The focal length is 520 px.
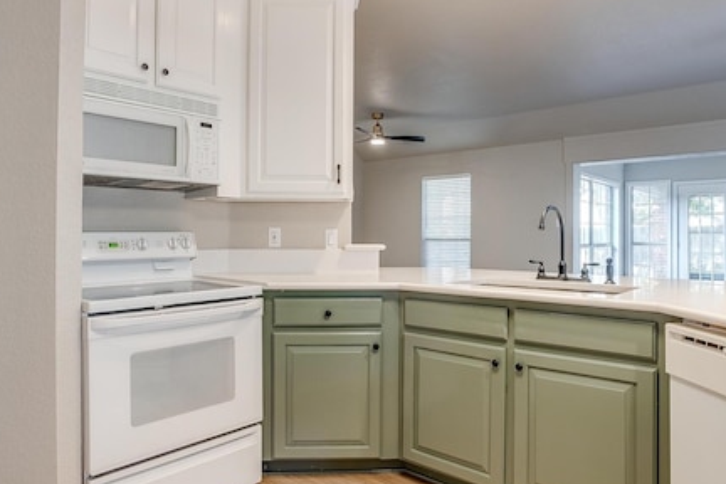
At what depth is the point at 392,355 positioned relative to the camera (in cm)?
230

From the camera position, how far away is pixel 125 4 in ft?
6.92

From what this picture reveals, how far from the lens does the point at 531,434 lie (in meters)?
1.94

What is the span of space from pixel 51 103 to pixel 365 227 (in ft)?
22.4

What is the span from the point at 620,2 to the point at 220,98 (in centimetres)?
257

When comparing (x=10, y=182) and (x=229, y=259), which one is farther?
(x=229, y=259)

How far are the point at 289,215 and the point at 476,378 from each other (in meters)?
1.32

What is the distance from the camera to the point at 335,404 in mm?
2281

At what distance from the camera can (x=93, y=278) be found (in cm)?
218

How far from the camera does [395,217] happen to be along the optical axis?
8.02 metres

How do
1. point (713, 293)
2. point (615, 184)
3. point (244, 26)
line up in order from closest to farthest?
point (713, 293) → point (244, 26) → point (615, 184)

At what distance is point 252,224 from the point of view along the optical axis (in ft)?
9.20

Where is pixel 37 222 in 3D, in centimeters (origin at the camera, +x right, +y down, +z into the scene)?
(-105, -6, 167)

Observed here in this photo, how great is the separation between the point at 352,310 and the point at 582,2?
2.49 meters

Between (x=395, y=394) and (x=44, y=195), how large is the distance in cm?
157

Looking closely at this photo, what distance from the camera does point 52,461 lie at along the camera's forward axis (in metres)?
1.67

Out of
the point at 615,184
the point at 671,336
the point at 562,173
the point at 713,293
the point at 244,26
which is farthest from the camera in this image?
the point at 615,184

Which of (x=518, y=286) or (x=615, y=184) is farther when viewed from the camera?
(x=615, y=184)

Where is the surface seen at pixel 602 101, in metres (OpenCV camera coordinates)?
(2.54, -1.49, 5.62)

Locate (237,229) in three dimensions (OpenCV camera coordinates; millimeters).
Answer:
(-672, -68, 2791)

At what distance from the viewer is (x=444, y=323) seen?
2.17m

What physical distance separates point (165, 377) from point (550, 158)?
5.57m

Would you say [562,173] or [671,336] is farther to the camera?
[562,173]
